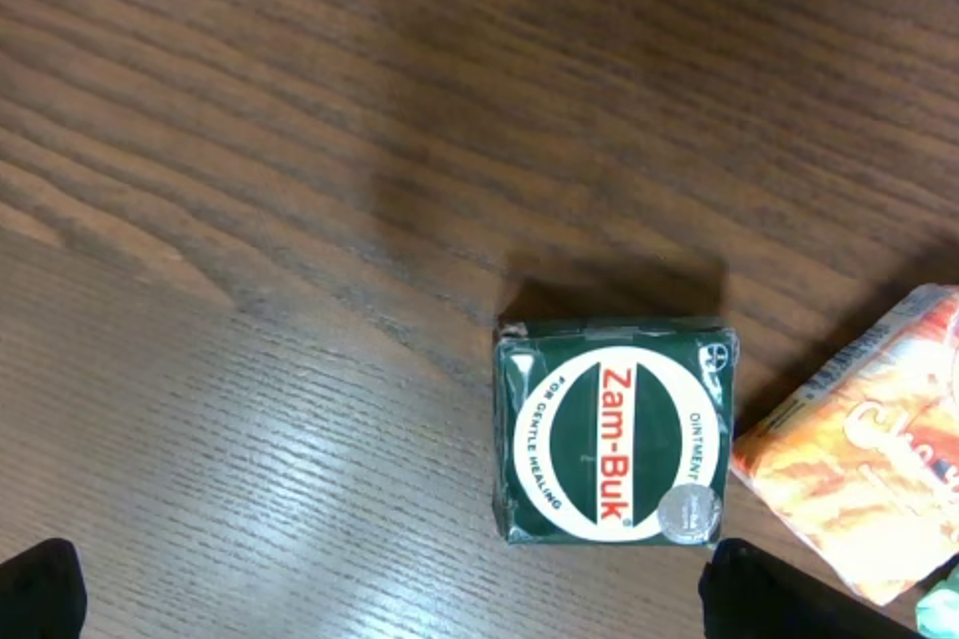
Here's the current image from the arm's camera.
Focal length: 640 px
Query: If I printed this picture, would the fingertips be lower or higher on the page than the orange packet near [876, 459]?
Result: lower
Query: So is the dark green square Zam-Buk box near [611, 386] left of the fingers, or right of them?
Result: right
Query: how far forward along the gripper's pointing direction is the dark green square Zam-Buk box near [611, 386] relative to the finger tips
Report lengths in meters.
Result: approximately 0.080 m
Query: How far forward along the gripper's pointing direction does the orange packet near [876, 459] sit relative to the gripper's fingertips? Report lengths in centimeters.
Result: approximately 6.7 cm
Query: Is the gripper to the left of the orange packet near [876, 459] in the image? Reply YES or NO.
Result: YES
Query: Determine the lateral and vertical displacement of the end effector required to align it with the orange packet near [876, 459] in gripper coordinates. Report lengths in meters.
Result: right 0.129 m and down 0.026 m
